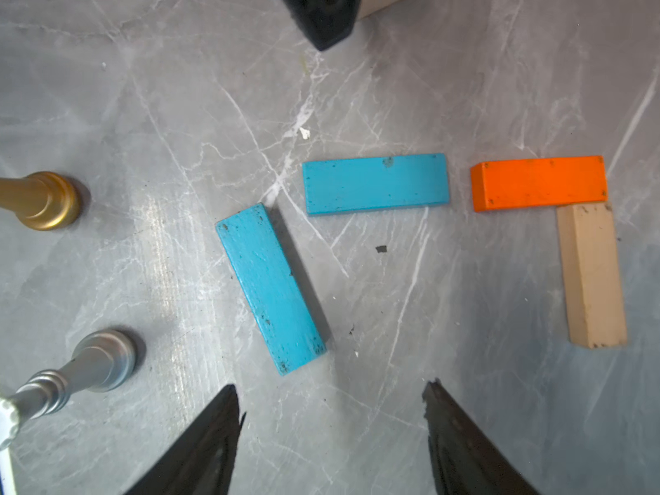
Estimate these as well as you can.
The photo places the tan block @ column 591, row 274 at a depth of 18.1 cm.
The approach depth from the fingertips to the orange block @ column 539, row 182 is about 11.6 cm.
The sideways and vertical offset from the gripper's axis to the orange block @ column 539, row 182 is 13.3 cm to the right and 4.0 cm up.
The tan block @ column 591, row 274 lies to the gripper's right.
